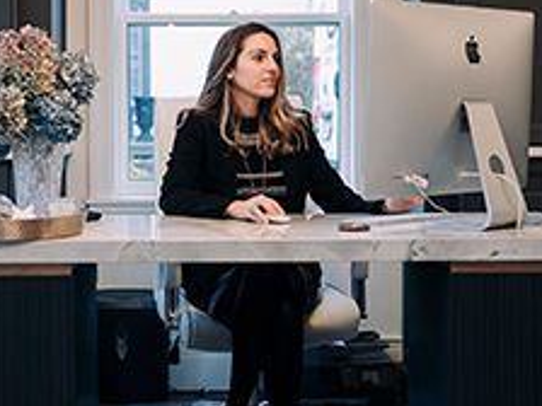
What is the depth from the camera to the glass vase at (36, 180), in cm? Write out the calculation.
Edges: (40, 139), (40, 214)
True span across the view: about 16.0 cm
Span in pixels = 214 - 139 = 75 px
Focal length: about 940 px
Depth = focal length * true span / span in pixels = 940 * 16.0 / 75 = 200.5 cm
